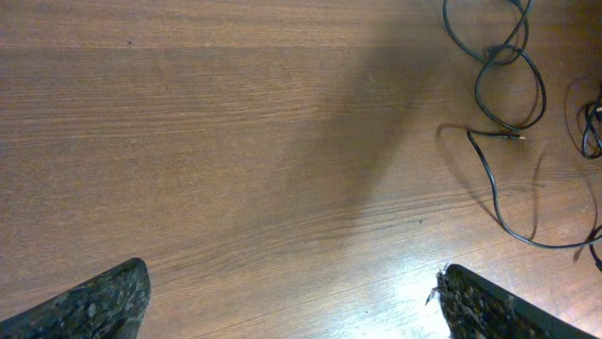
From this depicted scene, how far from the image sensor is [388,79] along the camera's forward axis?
475 millimetres

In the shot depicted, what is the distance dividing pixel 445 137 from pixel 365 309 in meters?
0.296

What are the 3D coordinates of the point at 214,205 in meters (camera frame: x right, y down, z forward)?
(-0.103, 0.042, 0.361)

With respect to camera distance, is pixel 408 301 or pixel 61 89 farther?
pixel 408 301

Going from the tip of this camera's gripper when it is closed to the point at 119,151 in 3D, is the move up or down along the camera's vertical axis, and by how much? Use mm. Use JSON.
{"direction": "up", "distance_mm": 55}

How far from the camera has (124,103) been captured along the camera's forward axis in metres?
0.343

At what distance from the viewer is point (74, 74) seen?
330mm

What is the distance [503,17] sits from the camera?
593mm

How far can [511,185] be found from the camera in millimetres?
534

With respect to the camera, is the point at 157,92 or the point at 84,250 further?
the point at 157,92

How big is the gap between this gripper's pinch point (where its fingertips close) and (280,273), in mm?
297

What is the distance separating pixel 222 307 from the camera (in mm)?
348

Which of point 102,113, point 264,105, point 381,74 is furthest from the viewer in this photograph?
point 381,74

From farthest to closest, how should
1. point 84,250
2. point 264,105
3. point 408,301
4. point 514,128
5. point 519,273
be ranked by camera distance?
point 514,128, point 519,273, point 408,301, point 264,105, point 84,250

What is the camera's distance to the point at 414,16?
512 millimetres

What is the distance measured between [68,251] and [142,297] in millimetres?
290

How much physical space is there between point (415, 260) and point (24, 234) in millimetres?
467

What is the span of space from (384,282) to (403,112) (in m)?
0.254

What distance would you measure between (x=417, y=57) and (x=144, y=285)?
0.521 meters

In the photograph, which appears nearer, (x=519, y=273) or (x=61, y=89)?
(x=61, y=89)

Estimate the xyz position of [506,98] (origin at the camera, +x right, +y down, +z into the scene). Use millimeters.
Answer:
(380, -133, 562)

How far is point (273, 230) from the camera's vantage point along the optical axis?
38.0 cm

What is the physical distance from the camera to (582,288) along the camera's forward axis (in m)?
0.563

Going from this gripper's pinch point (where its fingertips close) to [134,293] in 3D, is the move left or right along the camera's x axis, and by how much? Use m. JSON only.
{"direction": "left", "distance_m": 0.046}

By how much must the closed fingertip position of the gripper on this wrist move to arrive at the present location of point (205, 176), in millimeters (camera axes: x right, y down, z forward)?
(-113, -26, 266)

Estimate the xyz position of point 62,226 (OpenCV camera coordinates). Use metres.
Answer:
(-0.243, 0.057, 0.307)

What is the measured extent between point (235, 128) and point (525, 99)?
1.822 ft
